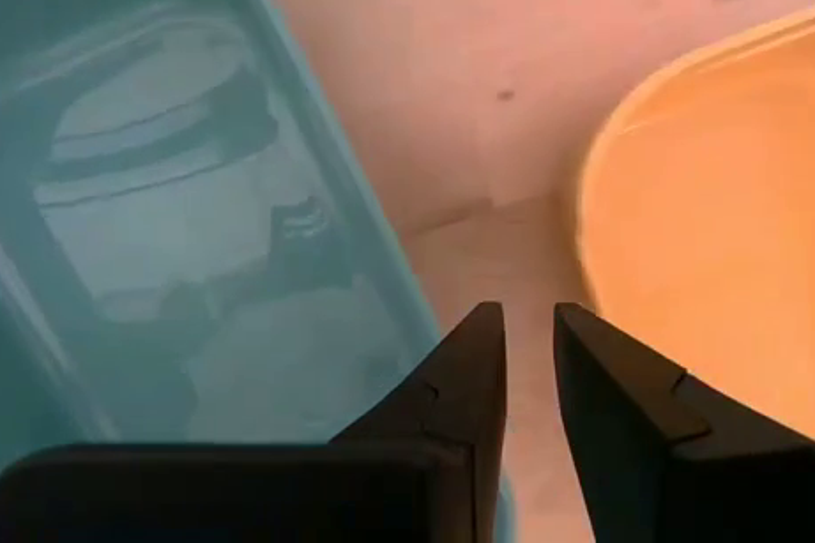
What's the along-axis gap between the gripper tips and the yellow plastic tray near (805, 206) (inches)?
4.4 in
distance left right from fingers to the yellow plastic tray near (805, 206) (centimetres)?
right: 11.7 cm
